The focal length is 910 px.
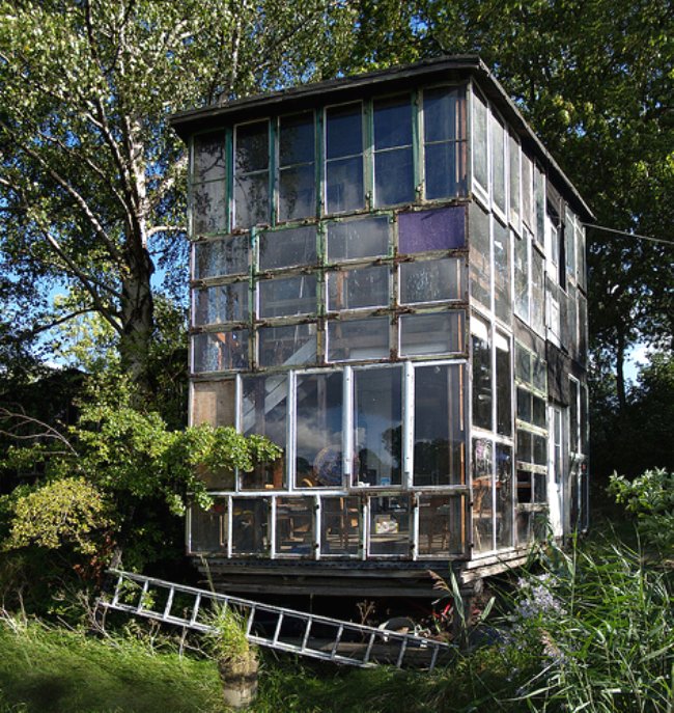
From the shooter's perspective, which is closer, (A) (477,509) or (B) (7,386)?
(A) (477,509)

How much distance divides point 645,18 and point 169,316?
12.5 meters

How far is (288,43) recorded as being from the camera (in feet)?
60.4

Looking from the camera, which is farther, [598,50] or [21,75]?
[598,50]

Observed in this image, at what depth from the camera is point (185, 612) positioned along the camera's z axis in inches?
446

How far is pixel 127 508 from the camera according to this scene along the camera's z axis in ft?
41.5

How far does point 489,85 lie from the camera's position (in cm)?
1196

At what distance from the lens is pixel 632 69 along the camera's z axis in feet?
70.7

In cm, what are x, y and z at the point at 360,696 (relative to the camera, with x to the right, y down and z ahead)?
(24, 344, 926)

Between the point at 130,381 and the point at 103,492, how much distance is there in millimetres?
1998

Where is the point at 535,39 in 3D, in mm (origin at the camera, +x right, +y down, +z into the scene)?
(4593, -7315, 21156)

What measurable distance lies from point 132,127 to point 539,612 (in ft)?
39.5

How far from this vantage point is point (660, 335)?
2838cm

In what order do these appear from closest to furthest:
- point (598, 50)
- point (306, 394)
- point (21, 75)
point (306, 394) → point (21, 75) → point (598, 50)

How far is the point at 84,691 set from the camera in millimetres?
9883

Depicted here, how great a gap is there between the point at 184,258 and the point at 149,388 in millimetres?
8272

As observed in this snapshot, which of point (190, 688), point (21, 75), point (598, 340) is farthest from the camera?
point (598, 340)

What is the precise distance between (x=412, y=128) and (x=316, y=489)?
4.72 metres

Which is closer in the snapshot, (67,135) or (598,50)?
(67,135)

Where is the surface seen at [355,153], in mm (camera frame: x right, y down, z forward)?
(237, -2656, 11953)

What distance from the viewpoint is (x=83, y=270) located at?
19.0 meters

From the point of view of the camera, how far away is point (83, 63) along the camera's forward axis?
1412 centimetres

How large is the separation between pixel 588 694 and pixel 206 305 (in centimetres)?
782
